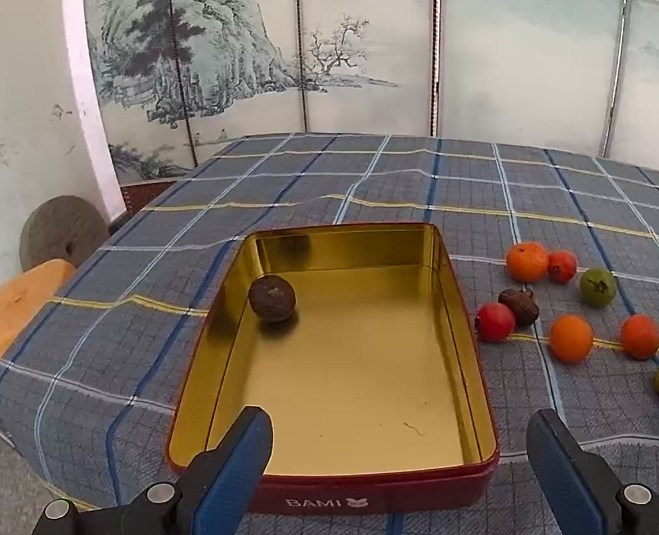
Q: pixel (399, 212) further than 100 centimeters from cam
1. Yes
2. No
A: 2
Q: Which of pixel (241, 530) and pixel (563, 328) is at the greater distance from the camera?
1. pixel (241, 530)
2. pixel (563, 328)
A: 2
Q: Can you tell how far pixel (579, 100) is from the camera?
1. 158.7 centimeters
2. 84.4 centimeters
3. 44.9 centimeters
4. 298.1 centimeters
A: 2
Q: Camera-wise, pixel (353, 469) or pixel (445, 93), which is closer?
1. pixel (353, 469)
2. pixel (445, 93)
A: 1
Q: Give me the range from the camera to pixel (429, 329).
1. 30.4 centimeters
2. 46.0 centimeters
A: 1
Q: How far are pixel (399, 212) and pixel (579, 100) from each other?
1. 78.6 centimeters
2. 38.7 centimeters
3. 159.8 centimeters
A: 1
